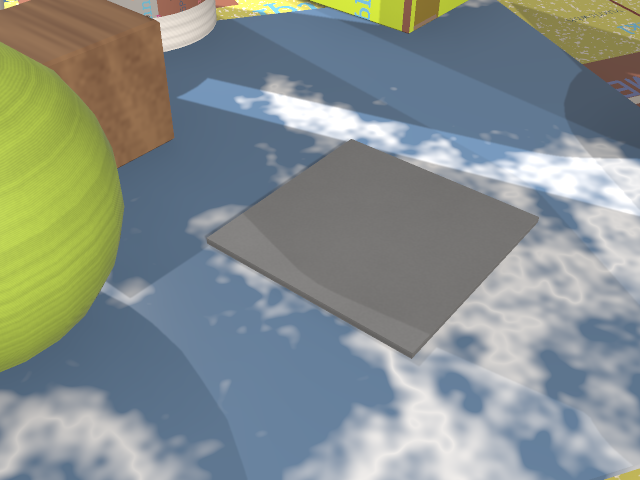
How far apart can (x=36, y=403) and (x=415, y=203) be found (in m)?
0.119

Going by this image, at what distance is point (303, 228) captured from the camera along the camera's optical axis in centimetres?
21.6

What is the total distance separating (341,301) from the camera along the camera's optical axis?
19.2cm

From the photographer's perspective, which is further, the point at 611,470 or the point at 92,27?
the point at 92,27

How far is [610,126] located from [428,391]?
145 millimetres

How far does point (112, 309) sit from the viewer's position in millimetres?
192

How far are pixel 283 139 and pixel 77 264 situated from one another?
0.119 m

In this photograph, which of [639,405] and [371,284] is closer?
[639,405]

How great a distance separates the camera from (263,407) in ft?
0.552

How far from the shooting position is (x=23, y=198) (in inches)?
5.43

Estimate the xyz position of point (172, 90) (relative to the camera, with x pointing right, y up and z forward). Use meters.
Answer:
(-0.056, 0.057, 0.283)

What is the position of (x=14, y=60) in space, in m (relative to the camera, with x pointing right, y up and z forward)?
(-0.063, 0.037, 0.153)

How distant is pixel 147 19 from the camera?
0.748 ft

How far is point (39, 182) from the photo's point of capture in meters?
0.141

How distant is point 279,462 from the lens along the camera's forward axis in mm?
157

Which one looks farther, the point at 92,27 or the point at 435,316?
the point at 92,27

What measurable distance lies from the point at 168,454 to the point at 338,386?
0.135 feet
